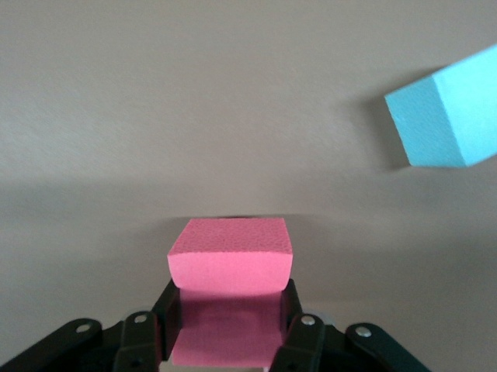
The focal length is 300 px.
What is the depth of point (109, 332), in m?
0.115
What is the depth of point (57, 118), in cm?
21.4
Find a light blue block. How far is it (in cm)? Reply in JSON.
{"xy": [444, 112], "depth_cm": 17.3}
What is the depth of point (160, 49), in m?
0.213
